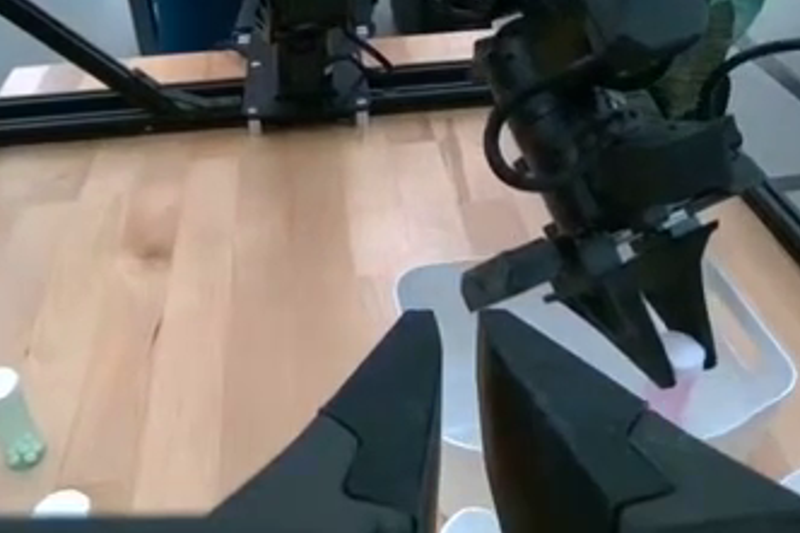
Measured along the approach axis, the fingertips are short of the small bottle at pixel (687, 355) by 0.28 meters.
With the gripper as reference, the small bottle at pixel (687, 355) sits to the right.
